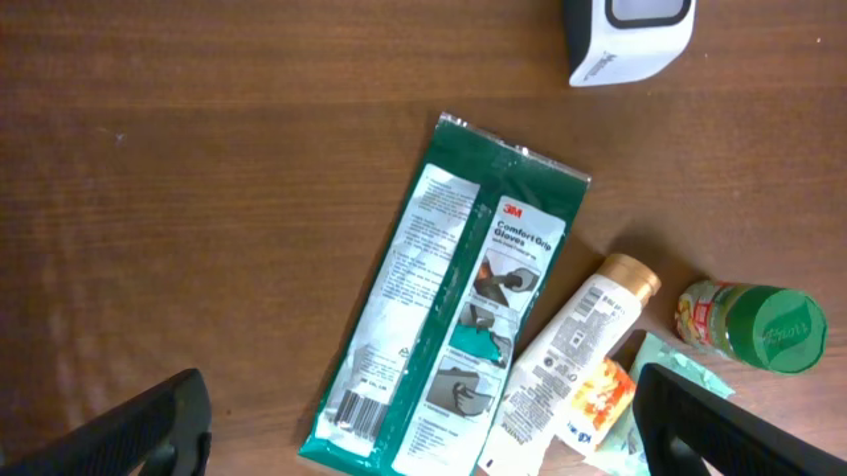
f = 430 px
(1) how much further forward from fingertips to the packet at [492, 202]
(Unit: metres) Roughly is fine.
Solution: The gripper's remaining advance to be level with the packet at [492, 202] is 0.27 metres.
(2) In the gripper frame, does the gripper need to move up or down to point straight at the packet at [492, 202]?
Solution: To aim directly at the packet at [492, 202], the end effector must shift, in its own frame, down.
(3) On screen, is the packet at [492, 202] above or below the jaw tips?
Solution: In the shot, the packet at [492, 202] is above the jaw tips.
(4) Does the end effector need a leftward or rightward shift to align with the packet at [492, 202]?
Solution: The packet at [492, 202] is positioned to the gripper's right.
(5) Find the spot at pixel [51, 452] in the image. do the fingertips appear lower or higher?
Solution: The fingertips are higher in the image.
